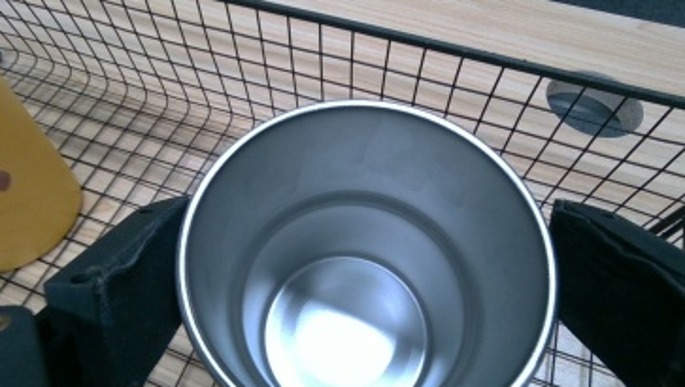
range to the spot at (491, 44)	25.1 centimeters
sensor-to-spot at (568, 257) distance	8.1 centimeters
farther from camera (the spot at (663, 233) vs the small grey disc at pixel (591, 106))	the small grey disc at pixel (591, 106)
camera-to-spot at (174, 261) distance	7.7 centimeters
